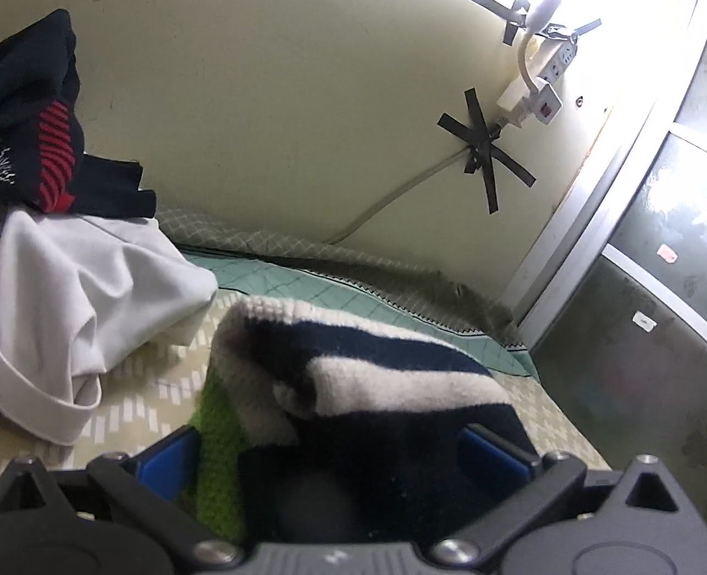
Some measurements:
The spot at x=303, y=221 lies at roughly 48.6 cm from the camera.
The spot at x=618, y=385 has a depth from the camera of 56.5 cm.
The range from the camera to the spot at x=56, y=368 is 12.5 cm.
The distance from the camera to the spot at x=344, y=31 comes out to 38.1 cm.
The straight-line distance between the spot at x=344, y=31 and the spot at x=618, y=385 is 64.6 cm.
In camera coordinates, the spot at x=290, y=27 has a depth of 35.5 cm.
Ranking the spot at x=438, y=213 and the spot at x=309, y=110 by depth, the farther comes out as the spot at x=438, y=213.
